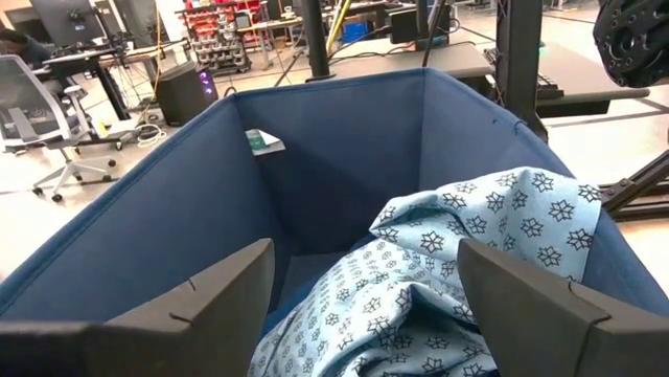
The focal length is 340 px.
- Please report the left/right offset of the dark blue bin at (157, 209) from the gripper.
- left 152 millimeters
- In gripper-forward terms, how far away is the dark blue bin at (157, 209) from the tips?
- 146 millimeters
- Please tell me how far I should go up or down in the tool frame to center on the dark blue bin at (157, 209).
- down 48 millimeters
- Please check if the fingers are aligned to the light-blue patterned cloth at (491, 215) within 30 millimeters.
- no
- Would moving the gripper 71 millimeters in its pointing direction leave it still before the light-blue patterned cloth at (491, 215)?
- no
